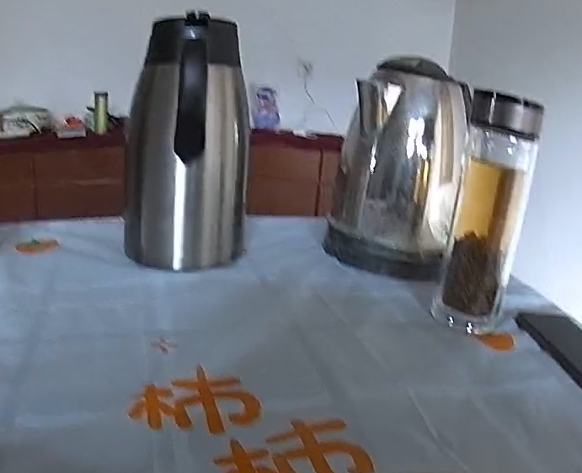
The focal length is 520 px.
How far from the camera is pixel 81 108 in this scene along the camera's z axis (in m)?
2.317

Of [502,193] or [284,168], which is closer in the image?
[502,193]

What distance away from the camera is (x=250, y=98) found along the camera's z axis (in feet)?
8.225

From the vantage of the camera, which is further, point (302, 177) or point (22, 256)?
point (302, 177)

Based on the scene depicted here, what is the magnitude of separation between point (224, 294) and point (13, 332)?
189 mm

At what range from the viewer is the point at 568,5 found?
1.802 meters

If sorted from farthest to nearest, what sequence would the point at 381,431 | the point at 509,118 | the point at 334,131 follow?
the point at 334,131 → the point at 509,118 → the point at 381,431

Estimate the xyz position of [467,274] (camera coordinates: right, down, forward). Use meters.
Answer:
(0.160, 0.029, 0.453)

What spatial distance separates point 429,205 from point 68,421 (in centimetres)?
43.6

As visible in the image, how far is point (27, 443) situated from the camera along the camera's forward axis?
24.2 cm

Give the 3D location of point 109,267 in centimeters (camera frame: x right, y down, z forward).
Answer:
(-18.3, 2.6, 50.6)

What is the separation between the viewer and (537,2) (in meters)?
1.984

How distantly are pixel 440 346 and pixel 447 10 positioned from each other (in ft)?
8.888

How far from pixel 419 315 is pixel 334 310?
84mm

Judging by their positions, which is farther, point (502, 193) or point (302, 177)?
point (302, 177)

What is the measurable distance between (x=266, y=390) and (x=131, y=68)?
7.662ft

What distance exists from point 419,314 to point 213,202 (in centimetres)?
22.6

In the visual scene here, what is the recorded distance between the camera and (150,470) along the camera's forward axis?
0.237 m

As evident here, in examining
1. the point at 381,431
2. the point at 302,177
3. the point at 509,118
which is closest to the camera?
the point at 381,431

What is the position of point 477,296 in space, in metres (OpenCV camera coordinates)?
(0.170, 0.048, 0.452)

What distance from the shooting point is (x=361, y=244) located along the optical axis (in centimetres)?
57.8

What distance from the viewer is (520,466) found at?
271 millimetres

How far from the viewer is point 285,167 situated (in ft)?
7.471
